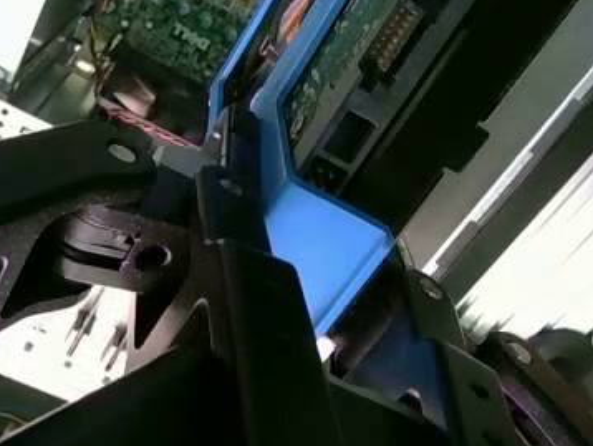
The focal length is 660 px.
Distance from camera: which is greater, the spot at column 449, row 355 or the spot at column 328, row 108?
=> spot at column 328, row 108
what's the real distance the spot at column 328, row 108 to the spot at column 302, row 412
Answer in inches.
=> 3.0
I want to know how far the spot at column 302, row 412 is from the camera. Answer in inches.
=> 3.0
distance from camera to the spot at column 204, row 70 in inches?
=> 17.8
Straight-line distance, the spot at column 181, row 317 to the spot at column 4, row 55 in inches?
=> 9.8
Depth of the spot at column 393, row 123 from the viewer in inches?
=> 5.2
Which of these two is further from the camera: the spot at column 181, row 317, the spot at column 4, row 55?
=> spot at column 4, row 55
